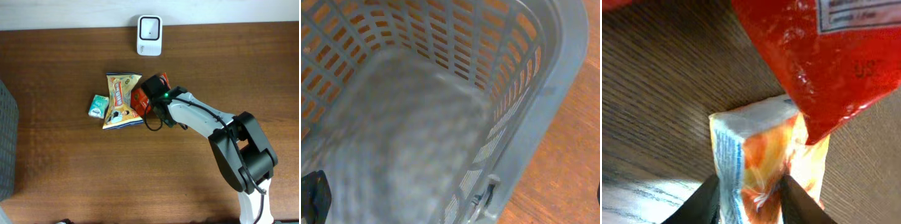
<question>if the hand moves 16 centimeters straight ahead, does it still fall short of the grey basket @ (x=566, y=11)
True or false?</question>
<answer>false</answer>
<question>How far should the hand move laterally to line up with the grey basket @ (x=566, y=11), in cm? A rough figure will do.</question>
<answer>right: 7 centimeters</answer>
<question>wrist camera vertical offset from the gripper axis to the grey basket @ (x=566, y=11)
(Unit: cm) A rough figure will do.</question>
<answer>up: 4 centimeters</answer>
